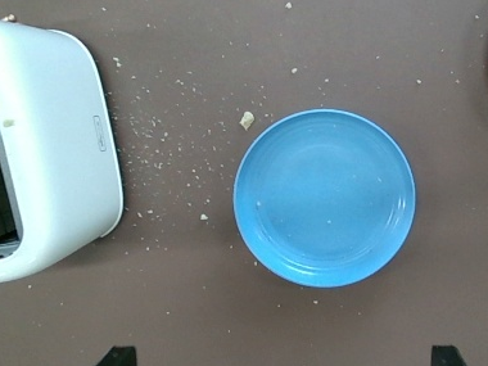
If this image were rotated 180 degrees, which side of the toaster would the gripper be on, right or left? left
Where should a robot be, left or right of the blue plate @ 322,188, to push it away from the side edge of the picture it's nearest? right
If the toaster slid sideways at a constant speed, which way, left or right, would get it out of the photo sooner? left
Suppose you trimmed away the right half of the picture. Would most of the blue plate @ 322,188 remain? no
